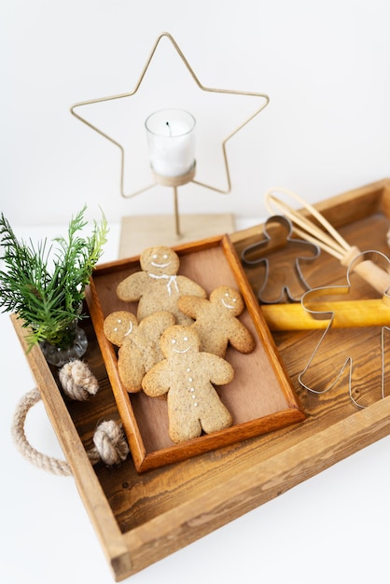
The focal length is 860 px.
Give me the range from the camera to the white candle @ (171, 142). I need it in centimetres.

89.4

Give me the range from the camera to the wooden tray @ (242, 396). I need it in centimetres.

82.4

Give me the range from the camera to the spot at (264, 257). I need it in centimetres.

99.3

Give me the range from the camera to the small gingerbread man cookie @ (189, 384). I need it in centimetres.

80.9

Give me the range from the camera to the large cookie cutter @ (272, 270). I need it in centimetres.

97.7

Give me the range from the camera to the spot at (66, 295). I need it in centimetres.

79.5

